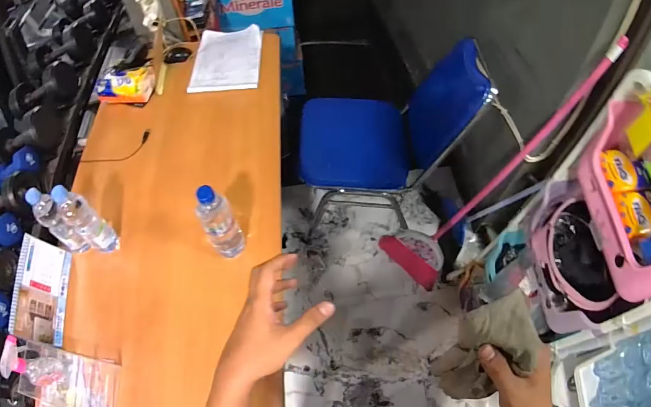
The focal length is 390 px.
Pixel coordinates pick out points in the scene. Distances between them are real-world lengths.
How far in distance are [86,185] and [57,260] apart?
0.26m

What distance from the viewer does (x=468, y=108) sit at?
109.8 cm

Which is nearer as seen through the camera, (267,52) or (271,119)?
(271,119)

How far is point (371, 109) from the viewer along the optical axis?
4.737 ft

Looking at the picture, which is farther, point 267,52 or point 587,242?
point 267,52

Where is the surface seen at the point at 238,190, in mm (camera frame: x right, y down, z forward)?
(-214, -33, 929)

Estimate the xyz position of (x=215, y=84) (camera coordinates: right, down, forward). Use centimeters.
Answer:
(-34.5, -38.0, 114.5)

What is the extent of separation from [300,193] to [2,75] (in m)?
1.71

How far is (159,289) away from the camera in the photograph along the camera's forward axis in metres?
0.78

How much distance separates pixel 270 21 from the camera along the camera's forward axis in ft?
5.54

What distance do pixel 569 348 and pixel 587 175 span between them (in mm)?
455

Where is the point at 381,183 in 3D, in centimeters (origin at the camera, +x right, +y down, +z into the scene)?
(19.2, -7.0, 132.0)

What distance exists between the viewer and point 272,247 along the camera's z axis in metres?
0.87

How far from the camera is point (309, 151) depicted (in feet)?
4.67

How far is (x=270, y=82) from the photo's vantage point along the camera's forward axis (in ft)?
3.73

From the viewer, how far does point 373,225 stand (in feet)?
5.92

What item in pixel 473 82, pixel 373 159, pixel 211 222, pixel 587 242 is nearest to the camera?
pixel 211 222

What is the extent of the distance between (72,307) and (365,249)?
1235 mm

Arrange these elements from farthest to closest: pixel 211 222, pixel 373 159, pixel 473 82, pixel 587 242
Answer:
1. pixel 373 159
2. pixel 473 82
3. pixel 587 242
4. pixel 211 222

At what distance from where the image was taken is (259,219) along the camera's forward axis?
888 millimetres

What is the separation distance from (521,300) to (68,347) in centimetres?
92.3

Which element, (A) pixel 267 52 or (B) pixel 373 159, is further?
(B) pixel 373 159

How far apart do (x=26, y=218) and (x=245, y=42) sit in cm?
91.7
